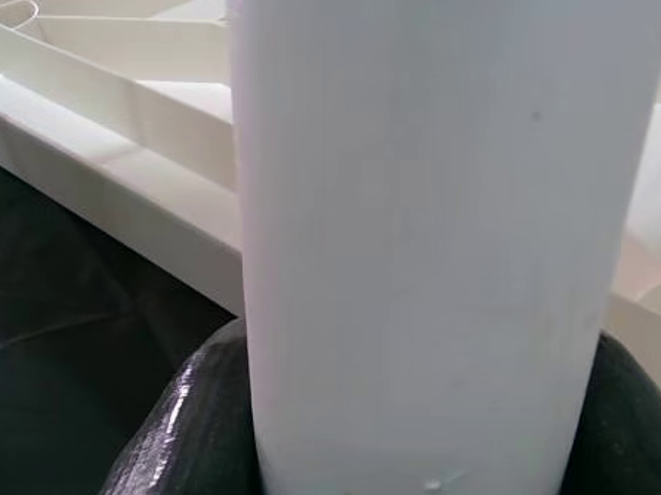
The surface at (169, 485) is at a depth of 55 millimeters.
The surface at (522, 266) sits 53 millimeters from the camera.
The surface at (504, 485) has a depth from the camera of 57 millimeters.
Along the camera's viewing axis, the surface at (231, 436) is 61 millimeters out.
The actual distance between the surface at (231, 436) and the surface at (380, 277) is close to 24 millimeters.
The z-distance from the camera to the surface at (428, 367) is 53 millimeters.
